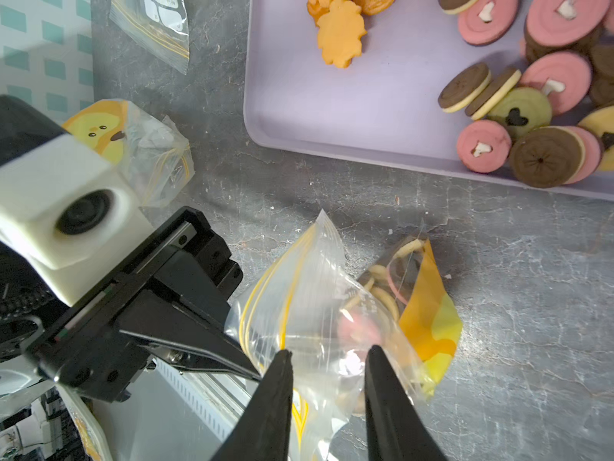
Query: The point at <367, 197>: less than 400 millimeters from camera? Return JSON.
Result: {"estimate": true}
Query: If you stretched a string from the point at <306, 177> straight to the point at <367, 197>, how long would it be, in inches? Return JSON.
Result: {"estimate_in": 3}
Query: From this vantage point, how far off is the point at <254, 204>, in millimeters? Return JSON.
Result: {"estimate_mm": 303}
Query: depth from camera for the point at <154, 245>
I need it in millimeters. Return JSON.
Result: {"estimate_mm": 163}
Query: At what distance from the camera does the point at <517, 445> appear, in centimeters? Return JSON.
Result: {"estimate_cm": 18}
